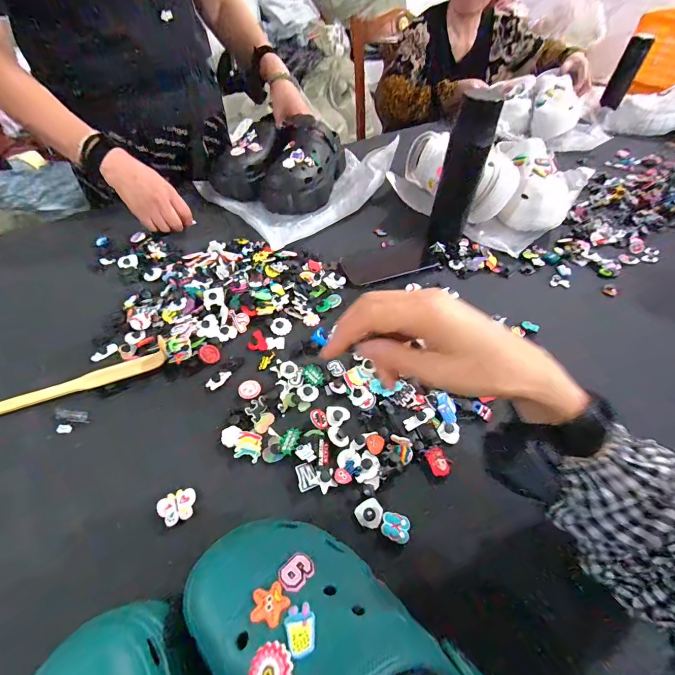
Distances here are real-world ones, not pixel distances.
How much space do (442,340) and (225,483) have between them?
277 millimetres

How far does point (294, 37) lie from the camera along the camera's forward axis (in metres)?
2.251

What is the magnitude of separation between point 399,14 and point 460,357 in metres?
1.629

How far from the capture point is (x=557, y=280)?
22.95 inches

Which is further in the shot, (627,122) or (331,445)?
(627,122)

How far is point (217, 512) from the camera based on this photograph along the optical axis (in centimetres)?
34.7

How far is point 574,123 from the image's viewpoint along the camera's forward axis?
0.927 m

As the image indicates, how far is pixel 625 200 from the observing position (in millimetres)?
762

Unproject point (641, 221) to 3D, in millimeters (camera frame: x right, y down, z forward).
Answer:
(623, -237, 711)

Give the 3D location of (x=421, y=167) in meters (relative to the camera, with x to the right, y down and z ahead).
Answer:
(0.166, -0.335, 0.686)

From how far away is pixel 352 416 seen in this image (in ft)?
1.350

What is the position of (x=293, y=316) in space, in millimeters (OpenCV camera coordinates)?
(-65, -30, 511)

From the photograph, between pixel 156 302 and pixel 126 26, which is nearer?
pixel 156 302

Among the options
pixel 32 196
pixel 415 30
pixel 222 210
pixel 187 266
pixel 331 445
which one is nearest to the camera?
pixel 331 445

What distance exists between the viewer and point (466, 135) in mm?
530

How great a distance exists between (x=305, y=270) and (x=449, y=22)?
41.31 inches

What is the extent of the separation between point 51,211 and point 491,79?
2.106 m

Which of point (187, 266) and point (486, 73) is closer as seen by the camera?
point (187, 266)

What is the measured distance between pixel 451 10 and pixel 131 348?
1312mm

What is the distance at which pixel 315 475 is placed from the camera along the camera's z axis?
361mm

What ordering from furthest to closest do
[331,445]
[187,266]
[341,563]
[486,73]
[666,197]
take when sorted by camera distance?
[486,73]
[666,197]
[187,266]
[331,445]
[341,563]

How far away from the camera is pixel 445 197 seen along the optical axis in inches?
24.22

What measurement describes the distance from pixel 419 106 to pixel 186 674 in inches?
51.80
